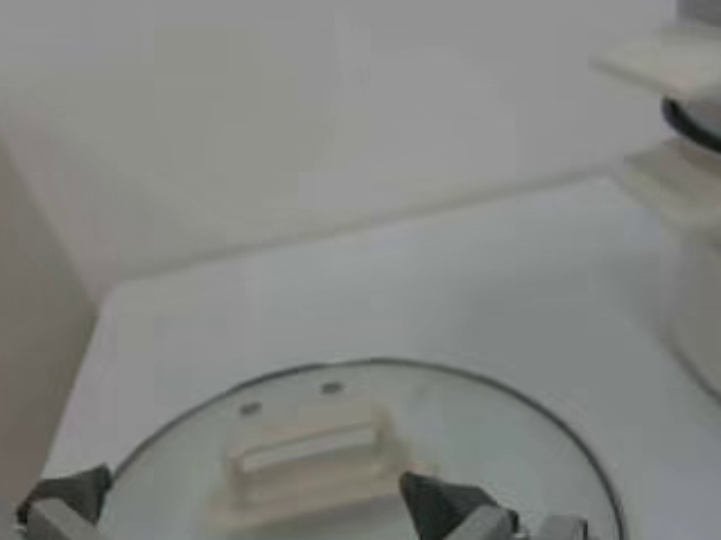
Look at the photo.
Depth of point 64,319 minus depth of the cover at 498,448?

Around 29cm

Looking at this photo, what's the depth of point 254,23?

Around 62cm

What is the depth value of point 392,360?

Around 50cm

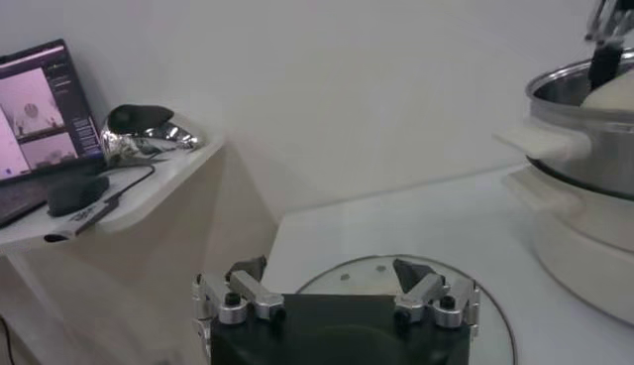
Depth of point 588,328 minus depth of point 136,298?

Around -53cm

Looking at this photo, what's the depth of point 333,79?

Around 62cm

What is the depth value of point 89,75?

Around 65cm

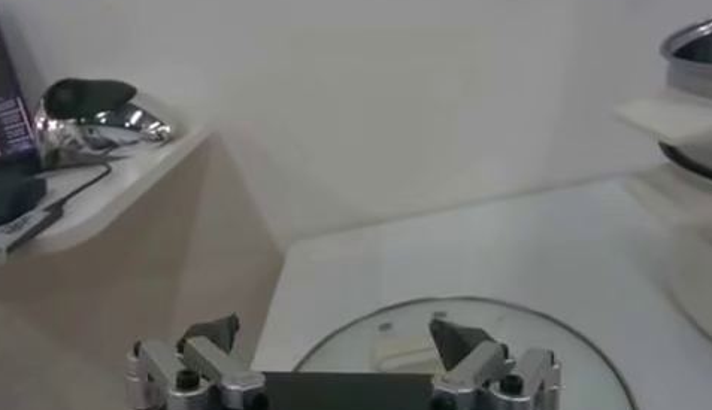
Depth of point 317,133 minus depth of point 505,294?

Around 17cm

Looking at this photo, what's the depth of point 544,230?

Around 61cm

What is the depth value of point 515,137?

Around 68cm

